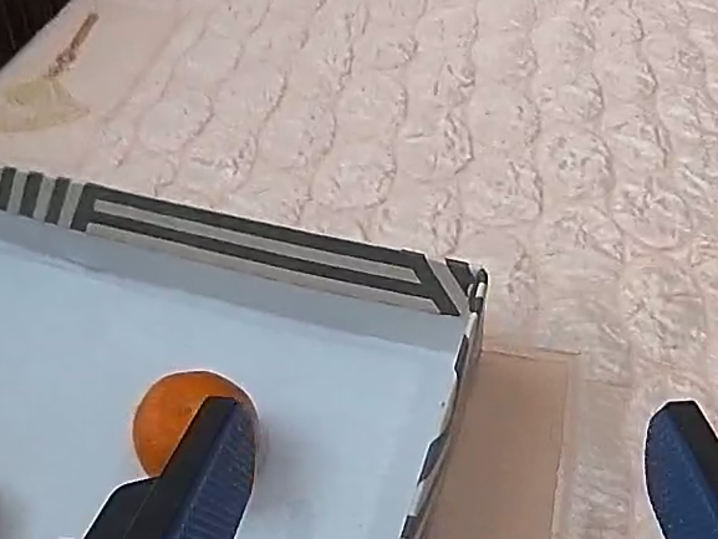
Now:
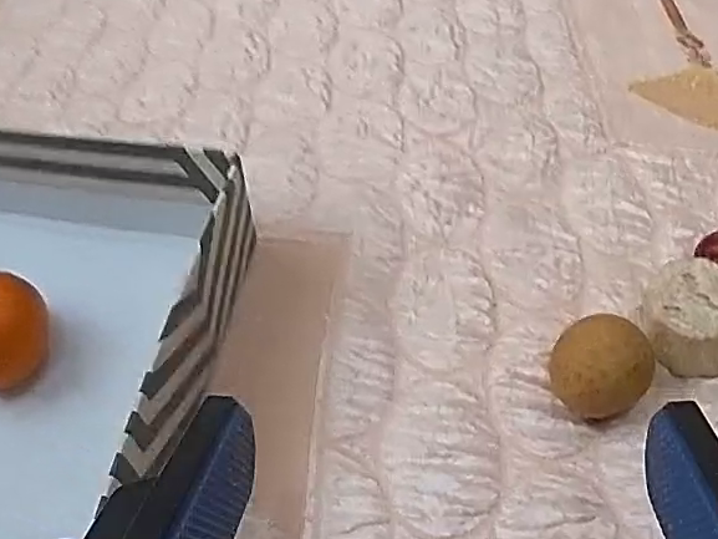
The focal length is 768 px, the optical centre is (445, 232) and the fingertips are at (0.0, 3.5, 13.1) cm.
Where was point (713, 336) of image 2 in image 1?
out of view
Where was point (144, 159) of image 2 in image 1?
[373, 262]
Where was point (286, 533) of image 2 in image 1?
out of view
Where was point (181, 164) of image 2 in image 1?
[416, 273]
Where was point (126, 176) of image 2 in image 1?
[347, 276]
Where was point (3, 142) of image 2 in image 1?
[202, 222]
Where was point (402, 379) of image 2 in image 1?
[637, 513]
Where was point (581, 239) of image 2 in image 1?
out of view
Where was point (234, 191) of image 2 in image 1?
[479, 309]
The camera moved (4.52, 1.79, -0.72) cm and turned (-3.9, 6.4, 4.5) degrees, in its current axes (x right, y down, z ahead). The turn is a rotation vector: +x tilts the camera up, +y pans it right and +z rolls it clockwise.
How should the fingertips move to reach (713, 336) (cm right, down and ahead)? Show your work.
In image 1: out of view, so can't triangulate
Depth by eye ≈ 19.4 cm
Right of the camera ≈ 7.1 cm
Down from the camera ≈ 2.8 cm
From the fingertips = (right, down, depth) - fingertips = (7.1, 2.8, 19.4) - (0.0, 3.5, 13.1) = (7.1, -0.7, 6.3) cm
Between the fingers? no
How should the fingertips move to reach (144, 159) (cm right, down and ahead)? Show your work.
In image 1: (373, 262)
Lens distortion: too large to triangulate
Depth by eye ≈ 21.7 cm
Right of the camera ≈ -9.0 cm
Down from the camera ≈ -2.2 cm
From the fingertips = (right, down, depth) - fingertips = (-9.0, -2.2, 21.7) - (0.0, 3.5, 13.1) = (-9.0, -5.7, 8.6) cm
Between the fingers? no
